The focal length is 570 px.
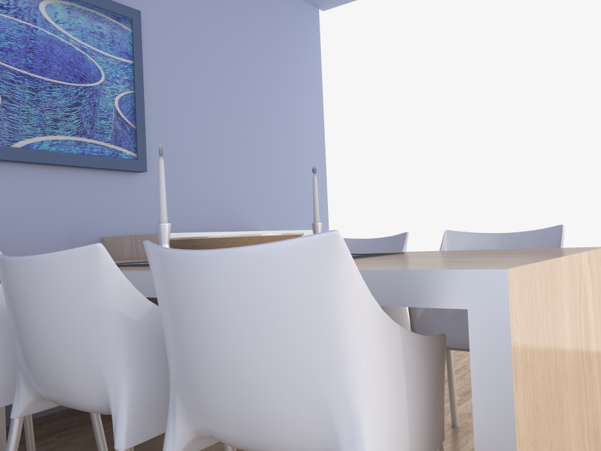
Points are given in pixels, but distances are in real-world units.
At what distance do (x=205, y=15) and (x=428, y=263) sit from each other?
3017 mm

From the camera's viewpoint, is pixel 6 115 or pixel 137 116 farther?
pixel 137 116

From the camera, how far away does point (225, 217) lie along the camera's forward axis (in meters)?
3.79

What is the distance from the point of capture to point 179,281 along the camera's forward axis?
96 centimetres

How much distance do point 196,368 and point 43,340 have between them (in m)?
0.47

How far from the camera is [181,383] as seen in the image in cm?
105

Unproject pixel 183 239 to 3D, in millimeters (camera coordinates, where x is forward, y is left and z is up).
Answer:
(1751, 356, -44)

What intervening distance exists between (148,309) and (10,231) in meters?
1.70

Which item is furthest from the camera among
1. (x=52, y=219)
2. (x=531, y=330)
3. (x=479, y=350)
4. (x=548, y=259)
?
(x=52, y=219)

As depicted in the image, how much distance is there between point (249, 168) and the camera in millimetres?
4004

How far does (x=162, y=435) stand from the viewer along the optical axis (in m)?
2.35

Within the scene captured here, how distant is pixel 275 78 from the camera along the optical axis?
4.29 m

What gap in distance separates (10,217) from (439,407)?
2252mm

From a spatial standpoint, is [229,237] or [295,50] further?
[295,50]

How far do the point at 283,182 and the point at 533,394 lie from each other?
340cm

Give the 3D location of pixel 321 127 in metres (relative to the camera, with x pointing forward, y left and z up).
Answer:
(4.76, -0.17, 0.81)

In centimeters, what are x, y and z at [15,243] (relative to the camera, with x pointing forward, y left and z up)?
(264, 132, -8)

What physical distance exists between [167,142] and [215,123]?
17.6 inches

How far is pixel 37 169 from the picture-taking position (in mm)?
2745

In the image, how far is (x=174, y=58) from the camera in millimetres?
3489

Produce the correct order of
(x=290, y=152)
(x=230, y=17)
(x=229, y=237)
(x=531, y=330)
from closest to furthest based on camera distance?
(x=531, y=330)
(x=229, y=237)
(x=230, y=17)
(x=290, y=152)

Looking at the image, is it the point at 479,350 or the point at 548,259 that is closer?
the point at 479,350

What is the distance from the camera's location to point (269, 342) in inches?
34.6
